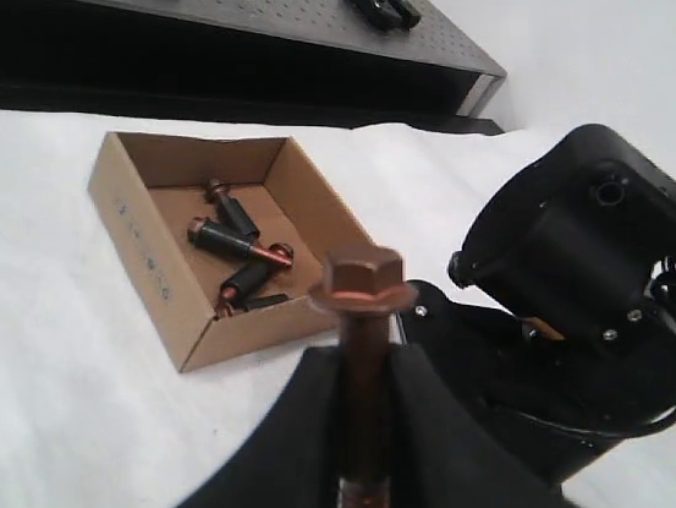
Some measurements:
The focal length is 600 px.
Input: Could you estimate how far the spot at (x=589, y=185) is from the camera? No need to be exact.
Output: ~0.20 m
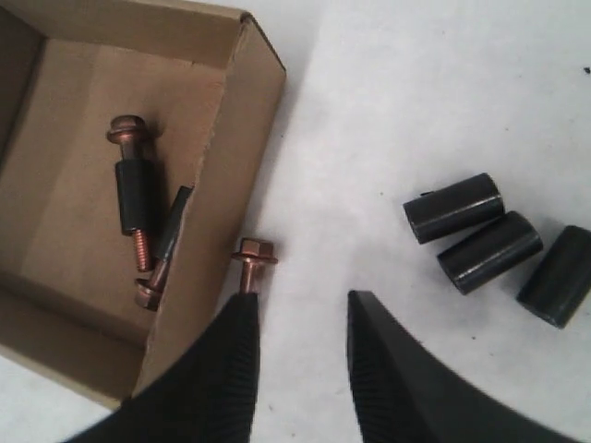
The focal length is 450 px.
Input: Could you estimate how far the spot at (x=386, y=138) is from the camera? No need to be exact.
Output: ~0.20 m
